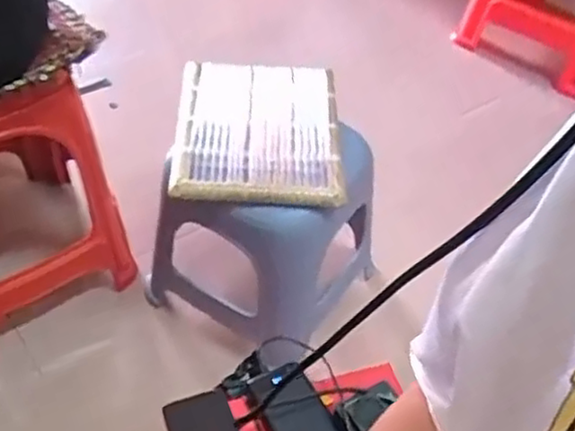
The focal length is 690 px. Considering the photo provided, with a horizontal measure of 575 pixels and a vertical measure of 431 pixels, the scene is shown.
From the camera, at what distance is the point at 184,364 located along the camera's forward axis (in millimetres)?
1158

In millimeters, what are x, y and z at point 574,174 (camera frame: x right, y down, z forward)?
(109, -16, 268)

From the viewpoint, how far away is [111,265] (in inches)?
44.22

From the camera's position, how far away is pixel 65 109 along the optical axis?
903 mm

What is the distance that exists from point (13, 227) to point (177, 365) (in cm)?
40.3

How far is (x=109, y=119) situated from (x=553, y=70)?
1.069m

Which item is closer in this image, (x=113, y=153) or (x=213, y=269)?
(x=213, y=269)

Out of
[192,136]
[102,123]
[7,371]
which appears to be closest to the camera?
[192,136]

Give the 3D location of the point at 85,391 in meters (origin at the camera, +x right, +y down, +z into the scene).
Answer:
(-0.330, 0.288, 1.112)

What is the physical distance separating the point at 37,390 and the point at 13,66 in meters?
0.541

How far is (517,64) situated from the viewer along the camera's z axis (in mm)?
1724

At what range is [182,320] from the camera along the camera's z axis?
1180mm

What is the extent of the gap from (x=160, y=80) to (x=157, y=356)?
81.8 centimetres

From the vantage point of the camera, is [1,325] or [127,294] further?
[127,294]

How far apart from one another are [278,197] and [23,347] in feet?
1.701

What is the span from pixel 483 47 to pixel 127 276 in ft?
3.545

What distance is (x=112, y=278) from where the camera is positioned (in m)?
1.183

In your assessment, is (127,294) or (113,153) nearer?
(127,294)

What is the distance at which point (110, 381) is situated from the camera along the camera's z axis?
3.696 feet

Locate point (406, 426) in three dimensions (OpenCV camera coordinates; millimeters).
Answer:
(68, 121, 398)

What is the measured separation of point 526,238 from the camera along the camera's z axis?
0.923ft

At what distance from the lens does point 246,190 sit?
2.968ft

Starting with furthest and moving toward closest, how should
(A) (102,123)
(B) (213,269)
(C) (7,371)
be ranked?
(A) (102,123) → (B) (213,269) → (C) (7,371)
